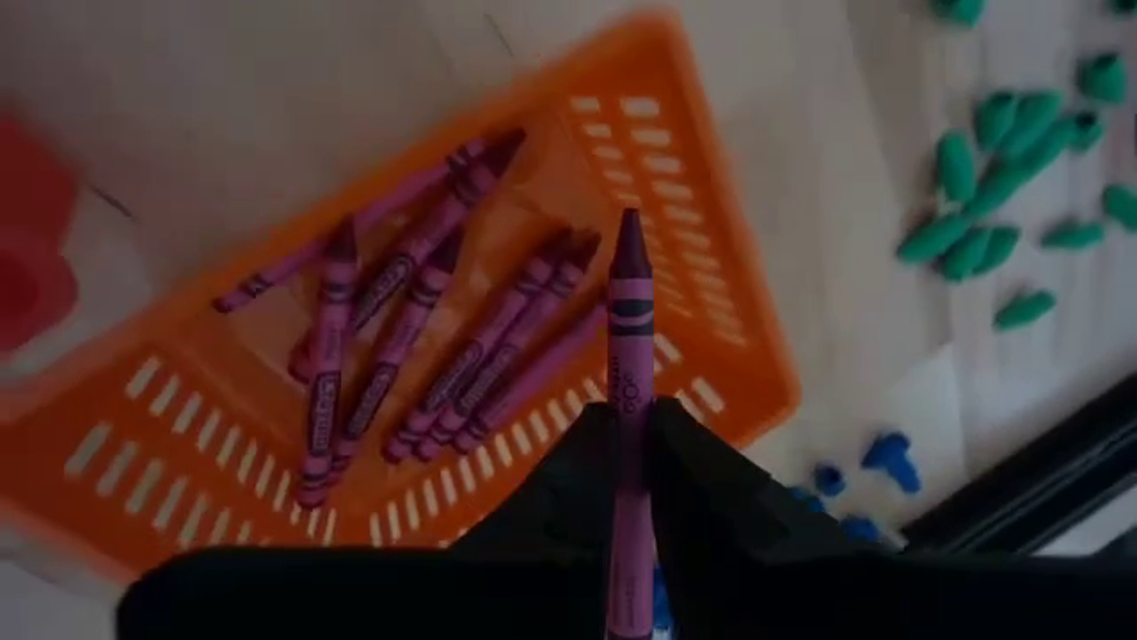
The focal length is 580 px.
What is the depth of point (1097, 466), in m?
0.332
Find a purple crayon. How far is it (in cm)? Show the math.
Location: (432, 278)
Endpoints: (332, 463), (461, 226)
Span in pixels = sqrt((461 - 332)^2 + (463 - 226)^2) = 270 px
Physical span ≈ 8.2 cm
Distance from the camera = focal length * physical span / span in pixels = 580 * 8.2 / 270 = 17.6 cm
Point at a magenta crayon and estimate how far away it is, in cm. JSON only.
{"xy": [519, 390], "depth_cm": 18.8}
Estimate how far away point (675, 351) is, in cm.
18.9
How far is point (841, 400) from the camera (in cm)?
25.8
